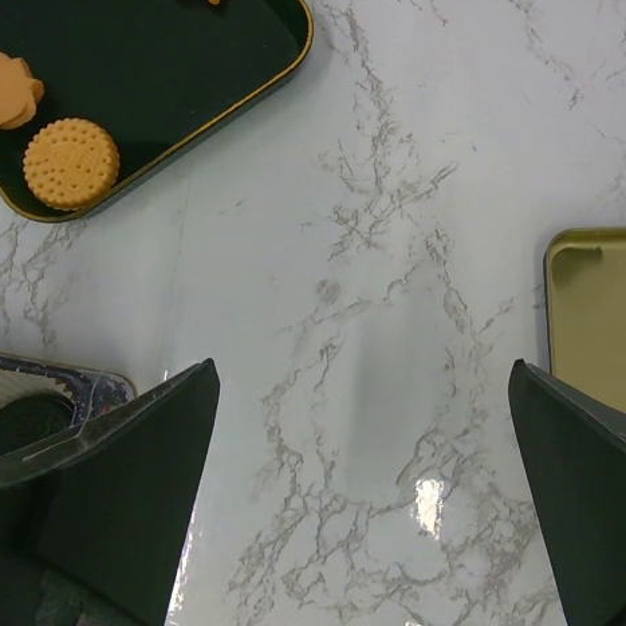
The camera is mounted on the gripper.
If this photo were mirrored side-to-side, on which side of centre would the orange cookie at (70,157) be: right or left?
Answer:
right
If I poke the orange cookie at (70,157) on its left side, will it slide toward the centre of the photo?
Answer:
yes
